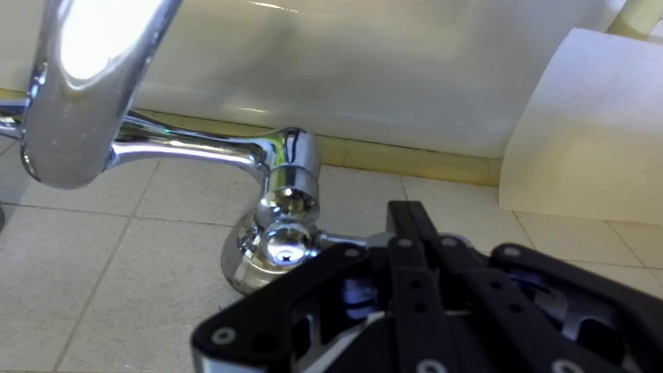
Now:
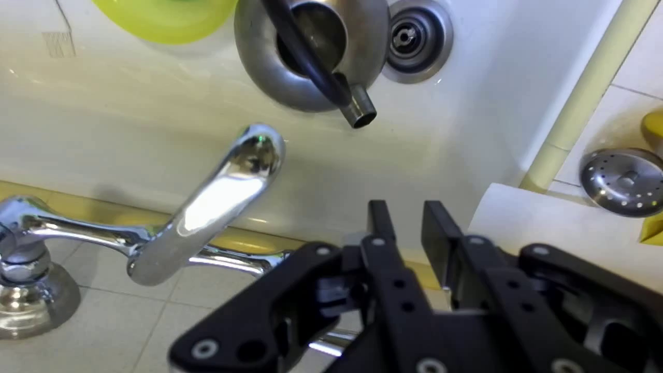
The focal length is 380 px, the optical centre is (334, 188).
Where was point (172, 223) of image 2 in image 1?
[43, 47]
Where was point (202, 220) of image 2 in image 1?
[99, 31]
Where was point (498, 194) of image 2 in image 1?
[578, 46]
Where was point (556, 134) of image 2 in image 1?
out of view
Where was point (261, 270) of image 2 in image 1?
[251, 159]
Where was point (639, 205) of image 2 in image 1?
out of view
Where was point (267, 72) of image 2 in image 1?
out of view
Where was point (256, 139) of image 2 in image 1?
out of view
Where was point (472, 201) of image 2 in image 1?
[532, 66]
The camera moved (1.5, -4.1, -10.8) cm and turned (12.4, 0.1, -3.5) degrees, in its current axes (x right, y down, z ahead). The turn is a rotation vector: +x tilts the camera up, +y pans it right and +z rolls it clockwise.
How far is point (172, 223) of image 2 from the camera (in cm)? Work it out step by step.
Match in image 1: (43, 47)
Lens distortion: small
With the camera's turn undone = (43, 47) rotated by (-12.4, -0.1, 3.5) degrees = (65, 119)
Disparity in x = 65 - 172 = -107 px
Pixels from centre = 65 - 334 = -269 px
Depth = (focal length × move right - pixels from centre × move ahead) / disparity = (380 × 1.5 - (-269) × (-10.8)) / (-107) = (570 - 2905.2) / (-107) = -2335.2 / (-107) = 21.8 cm
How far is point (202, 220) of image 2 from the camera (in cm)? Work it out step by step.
Match in image 1: (99, 31)
Lens distortion: small
With the camera's turn undone = (99, 31) rotated by (-12.4, -0.1, 3.5) degrees = (120, 108)
Disparity in y = 108 - 220 = -112 px
Pixels from centre = 108 - 188 = -80 px
Depth = (focal length × move down - pixels from centre × move ahead) / disparity = (380 × (-4.1) - (-80) × (-10.8)) / (-112) = (-1558 - 864) / (-112) = -2422 / (-112) = 21.6 cm
